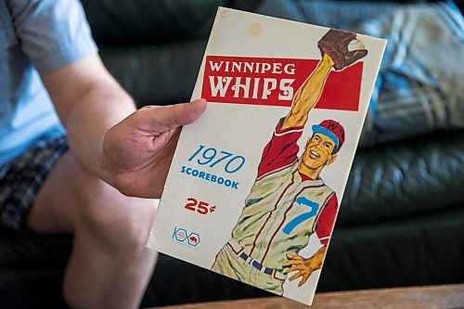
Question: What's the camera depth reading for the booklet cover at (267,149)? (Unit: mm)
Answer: approximately 836 millimetres

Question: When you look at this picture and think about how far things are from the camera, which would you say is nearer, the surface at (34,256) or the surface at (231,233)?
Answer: the surface at (231,233)

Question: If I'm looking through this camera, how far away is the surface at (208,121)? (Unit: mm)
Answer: approximately 850 millimetres

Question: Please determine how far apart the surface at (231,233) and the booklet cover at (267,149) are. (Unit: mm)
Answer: approximately 80 millimetres

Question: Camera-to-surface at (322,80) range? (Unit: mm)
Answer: approximately 826 millimetres

